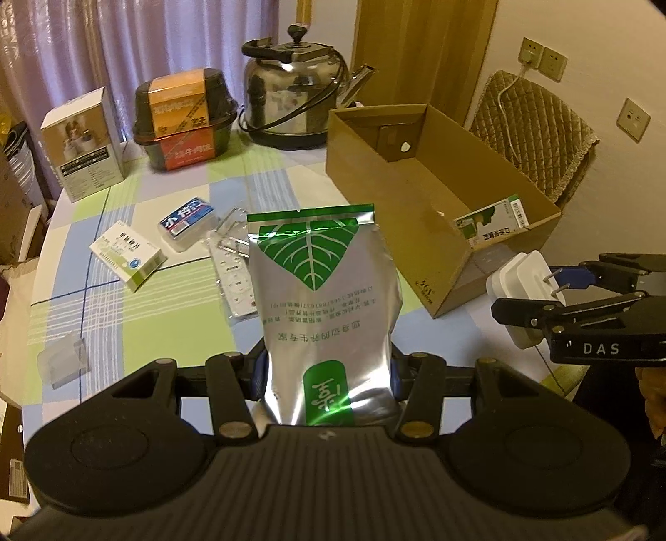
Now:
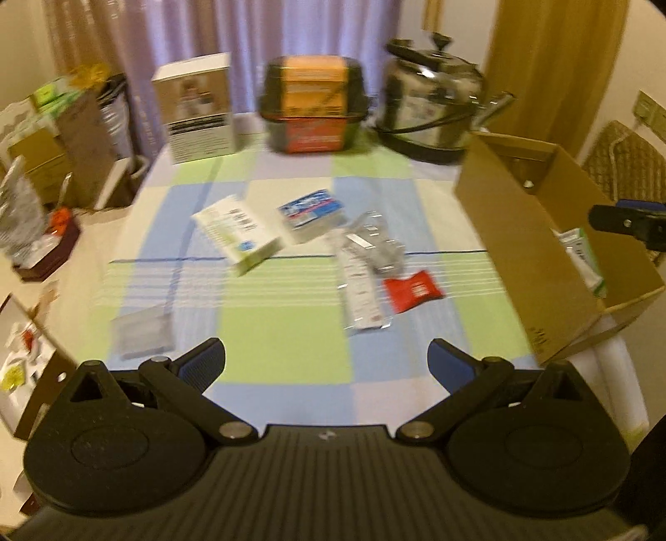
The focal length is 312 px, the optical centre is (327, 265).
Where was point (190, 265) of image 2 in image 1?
[95, 292]
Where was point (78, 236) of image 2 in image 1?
[8, 290]
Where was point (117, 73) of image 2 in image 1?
[19, 121]
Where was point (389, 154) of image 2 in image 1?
[262, 150]
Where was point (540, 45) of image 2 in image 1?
[409, 15]
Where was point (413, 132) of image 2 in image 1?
[280, 124]
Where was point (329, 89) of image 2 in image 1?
[192, 103]
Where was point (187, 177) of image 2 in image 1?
[84, 212]
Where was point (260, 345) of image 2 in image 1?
[158, 349]
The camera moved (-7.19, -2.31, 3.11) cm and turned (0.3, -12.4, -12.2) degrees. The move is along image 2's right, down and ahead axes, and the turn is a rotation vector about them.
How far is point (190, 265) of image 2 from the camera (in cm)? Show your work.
Same point in image 1: (95, 292)
Lens distortion: too large to triangulate
Depth ≈ 39.3 cm
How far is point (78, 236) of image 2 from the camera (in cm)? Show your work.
Same point in image 1: (8, 290)
Lens distortion: too large to triangulate
Depth ≈ 77.3 cm
